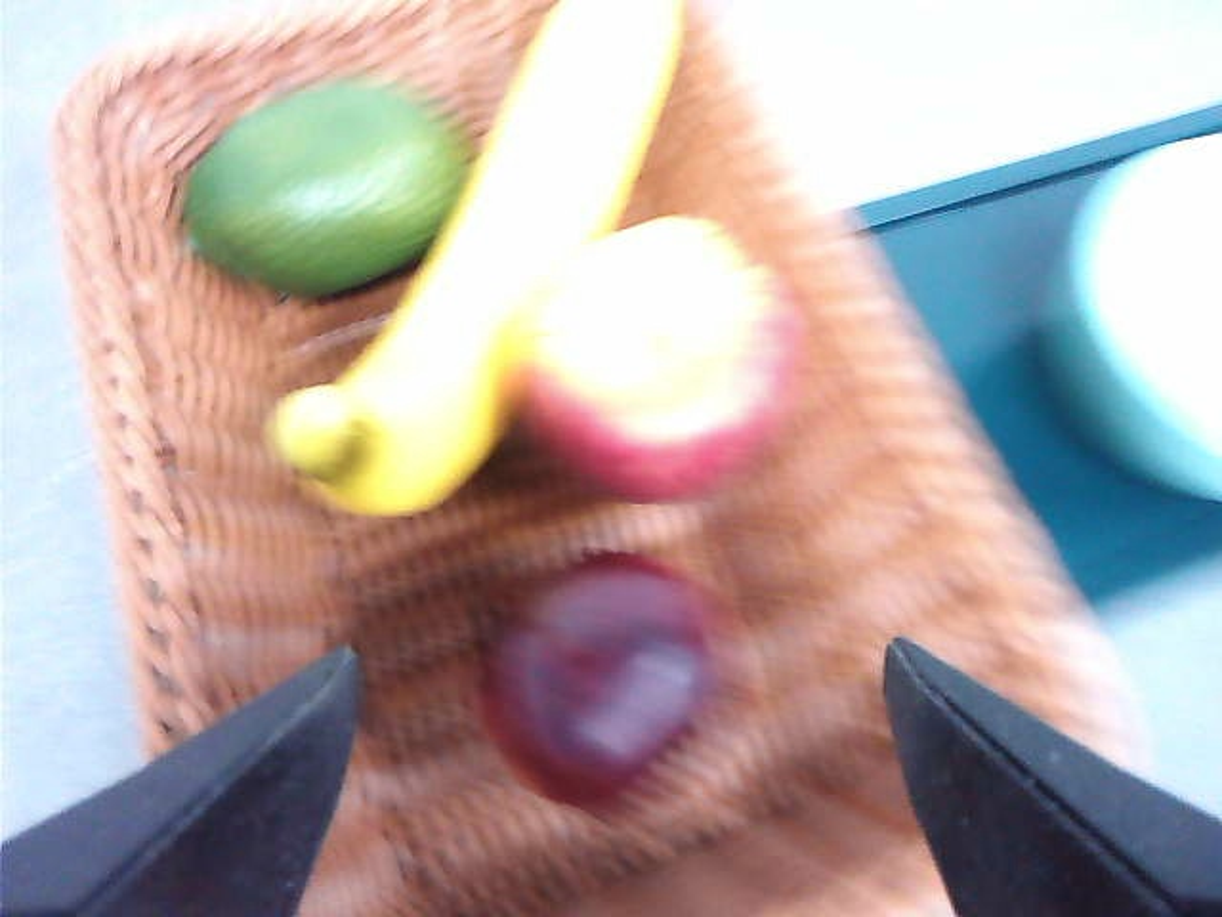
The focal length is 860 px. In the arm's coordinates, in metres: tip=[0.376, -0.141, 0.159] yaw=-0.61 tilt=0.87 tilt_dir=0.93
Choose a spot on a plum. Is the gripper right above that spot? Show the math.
Plum: at (600, 673)
Going straight down, the gripper lands at: (623, 760)
Error right in the image: about -0.005 m
Error up in the image: about 0.016 m
Image right, in the arm's axes = (cos(yaw), sin(yaw)) = (cos(-0.61), sin(-0.61)) = (0.820, -0.573)
Image up, in the arm's axes = (-sin(yaw), cos(yaw)) = (0.573, 0.820)
Move = error right * image right + error up * image up = -0.005 * (0.820, -0.573) + 0.016 * (0.573, 0.820) = (0.005, 0.016) m
Target = tip + move = (0.376, -0.141) + (0.005, 0.016) = (0.381, -0.125) m
Distance to move = sqrt(0.005^2 + 0.016^2) = 0.017 m
Lined up (within 0.02 m)? 0.017 < 0.02, so yes
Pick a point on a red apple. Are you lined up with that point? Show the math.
Red apple: at (659, 363)
Going straight down, the gripper lands at: (623, 760)
Error right in the image: about 0.009 m
Error up in the image: about 0.085 m
Image right, in the arm's axes = (cos(yaw), sin(yaw)) = (cos(-0.61), sin(-0.61)) = (0.820, -0.573)
Image up, in the arm's axes = (-sin(yaw), cos(yaw)) = (0.573, 0.820)
Move = error right * image right + error up * image up = 0.009 * (0.820, -0.573) + 0.085 * (0.573, 0.820) = (0.056, 0.065) m
Target = tip + move = (0.376, -0.141) + (0.056, 0.065) = (0.432, -0.076) m
Distance to move = sqrt(0.056^2 + 0.065^2) = 0.086 m
Lined up (within 0.02 m)? 0.086 >= 0.02, so no
